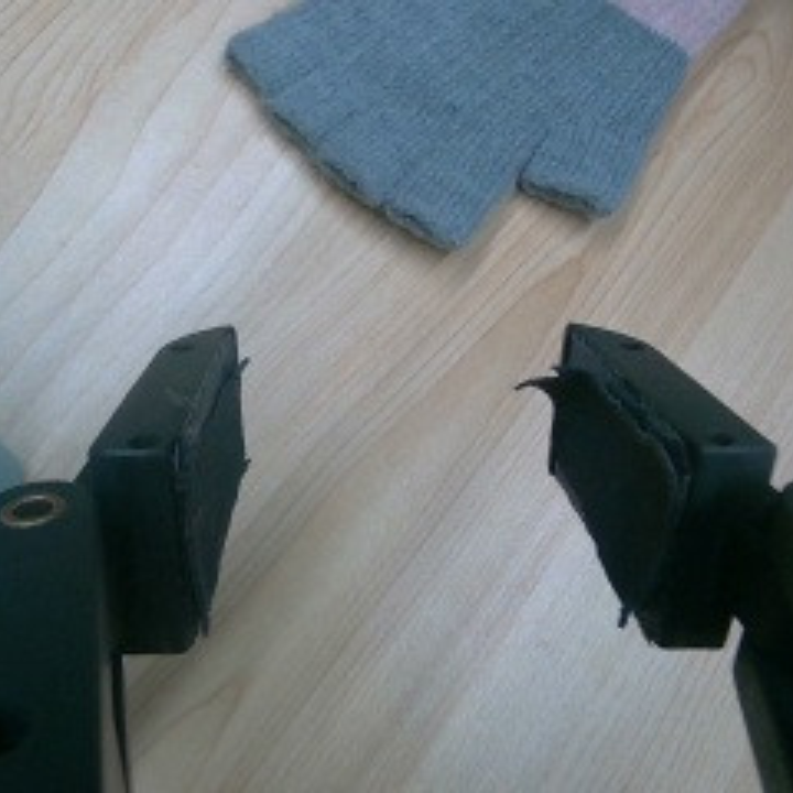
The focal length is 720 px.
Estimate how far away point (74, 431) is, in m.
0.17
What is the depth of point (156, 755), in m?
0.15
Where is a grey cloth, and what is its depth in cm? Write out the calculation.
Position in the image: (447, 100)
Edge pixels: (282, 123), (659, 123)
Apparent size = 659 - 282 = 377 px
Actual size ≈ 11.0 cm
Depth = focal length * actual size / apparent size = 720 * 11.0 / 377 = 21.0 cm
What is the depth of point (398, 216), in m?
0.19
